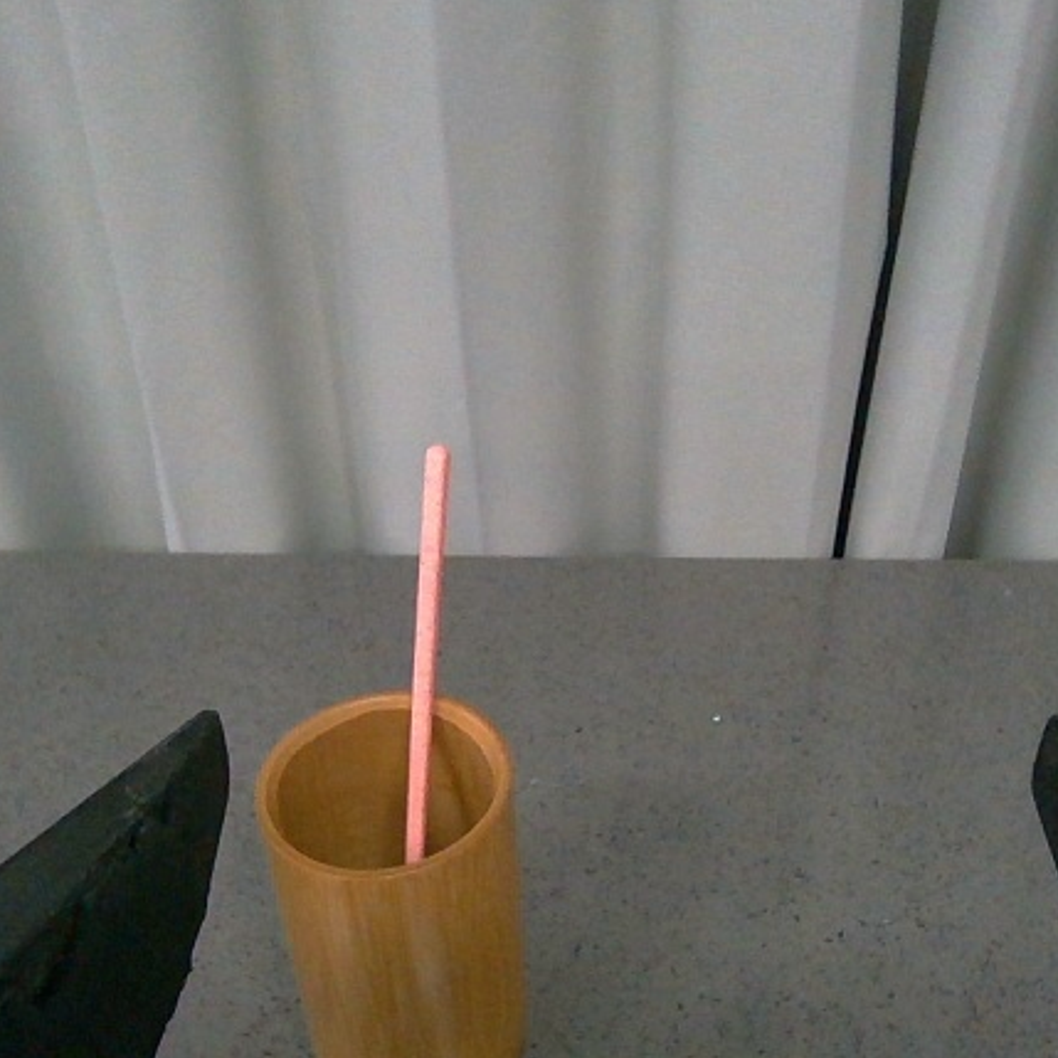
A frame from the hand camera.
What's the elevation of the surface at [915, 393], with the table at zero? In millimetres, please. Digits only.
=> 116
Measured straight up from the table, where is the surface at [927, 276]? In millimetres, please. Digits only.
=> 189
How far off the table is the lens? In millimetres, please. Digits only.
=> 348
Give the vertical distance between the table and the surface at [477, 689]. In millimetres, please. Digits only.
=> 0
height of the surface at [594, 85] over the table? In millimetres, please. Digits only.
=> 290
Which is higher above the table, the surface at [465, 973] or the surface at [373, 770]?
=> surface at [373, 770]
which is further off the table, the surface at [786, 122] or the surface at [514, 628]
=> surface at [786, 122]
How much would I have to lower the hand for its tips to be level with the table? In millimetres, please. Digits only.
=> 279
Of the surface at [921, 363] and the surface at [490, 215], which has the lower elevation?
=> surface at [921, 363]
